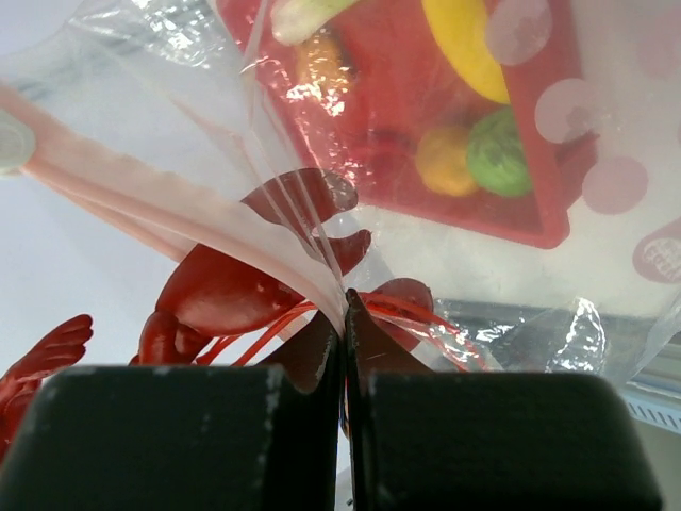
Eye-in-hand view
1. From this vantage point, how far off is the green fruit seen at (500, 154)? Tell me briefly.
30.2cm.
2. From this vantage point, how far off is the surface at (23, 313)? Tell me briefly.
68.3cm or so.
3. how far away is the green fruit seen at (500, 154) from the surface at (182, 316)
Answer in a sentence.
It comes to 24.9cm.
